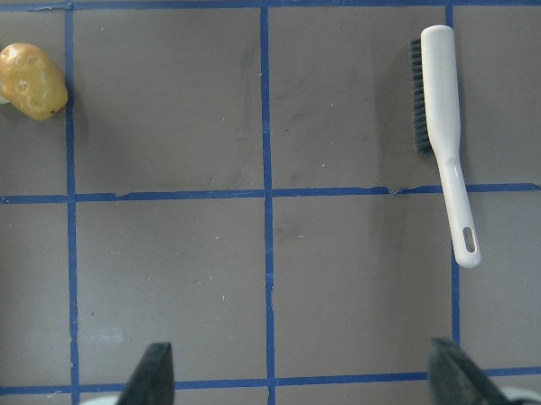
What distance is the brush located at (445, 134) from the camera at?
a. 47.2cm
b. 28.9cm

a

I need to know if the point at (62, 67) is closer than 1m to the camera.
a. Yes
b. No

a

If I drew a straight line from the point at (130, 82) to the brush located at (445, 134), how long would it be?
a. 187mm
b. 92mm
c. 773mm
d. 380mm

d

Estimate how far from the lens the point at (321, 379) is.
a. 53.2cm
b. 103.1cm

a

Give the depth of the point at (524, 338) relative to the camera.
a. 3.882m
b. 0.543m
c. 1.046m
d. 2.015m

b

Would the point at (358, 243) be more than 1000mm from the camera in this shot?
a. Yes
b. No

b

